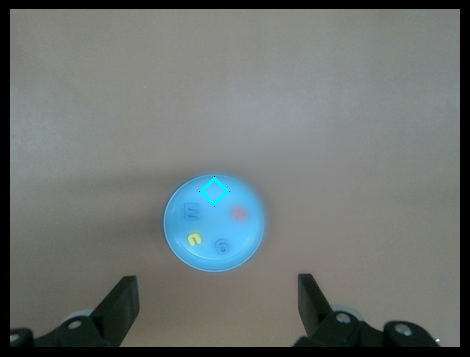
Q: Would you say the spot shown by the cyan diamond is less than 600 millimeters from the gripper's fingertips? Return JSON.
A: {"value": true}
